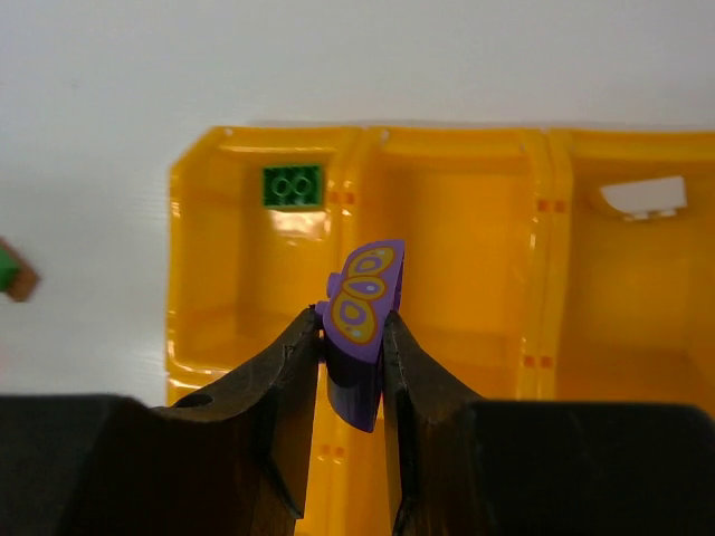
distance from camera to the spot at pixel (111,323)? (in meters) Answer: About 0.397 meters.
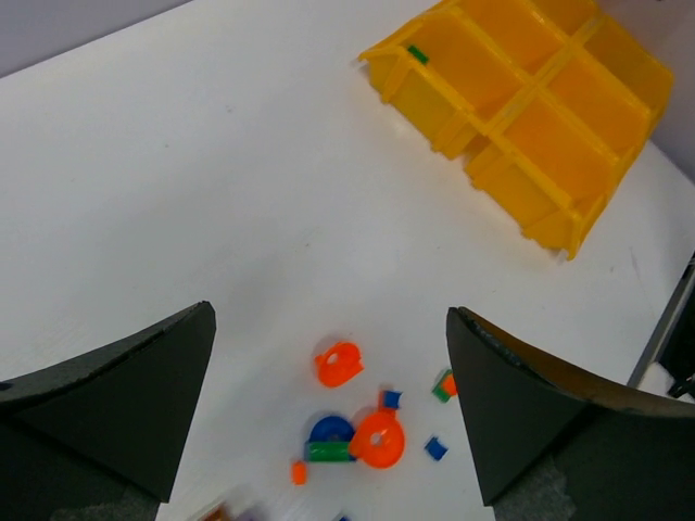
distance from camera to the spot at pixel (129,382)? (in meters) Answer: About 0.093 meters.
